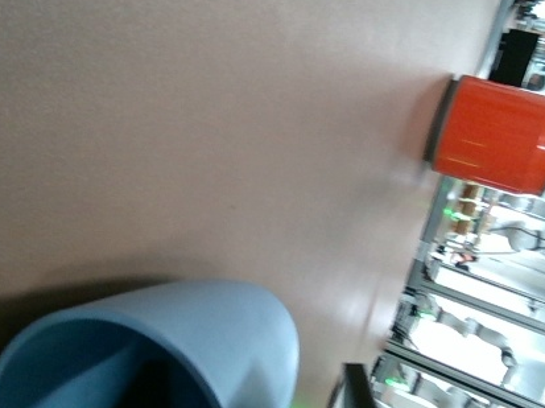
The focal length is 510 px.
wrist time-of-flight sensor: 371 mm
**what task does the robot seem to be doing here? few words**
handling cups on a table

**Which is the far one, the surface at x=407, y=156 or the cup at x=219, y=341? Tell me briefly.**
The more distant is the surface at x=407, y=156.

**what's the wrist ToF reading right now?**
371 mm

**Which object, the surface at x=279, y=143 or the surface at x=52, y=172, has more distance to the camera? Tell me briefly.**
The surface at x=279, y=143 is more distant.

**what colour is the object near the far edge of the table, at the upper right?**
It's red-orange.

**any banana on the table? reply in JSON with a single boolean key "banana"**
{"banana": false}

**Please report the distance between the lens and the orange can at x=502, y=134. Use centimeters. Tell me briefly.**
The camera is 82 centimeters from the orange can at x=502, y=134.

